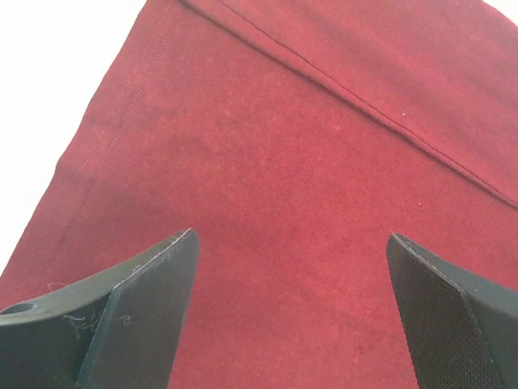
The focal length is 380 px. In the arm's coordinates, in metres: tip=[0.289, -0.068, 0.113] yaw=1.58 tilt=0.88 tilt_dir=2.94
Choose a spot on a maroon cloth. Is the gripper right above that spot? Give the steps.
Maroon cloth: at (298, 112)
Going straight down, the gripper lands at: (254, 220)
Error right in the picture ~ 0.029 m
Error up in the picture ~ 0.070 m
Picture right, in the arm's axes = (cos(yaw), sin(yaw)) = (cos(1.58), sin(1.58)) = (-0.009, 1.000)
Picture up, in the arm's axes = (-sin(yaw), cos(yaw)) = (-1.000, -0.009)
Move = error right * picture right + error up * picture up = 0.029 * (-0.009, 1.000) + 0.070 * (-1.000, -0.009) = (-0.070, 0.028) m
Goal = tip + move = (0.289, -0.068) + (-0.070, 0.028) = (0.219, -0.040) m
Length of the move = sqrt((-0.070)**2 + 0.028**2) = 0.075 m
Lined up (within 0.02 m)? 0.075 >= 0.02, so no
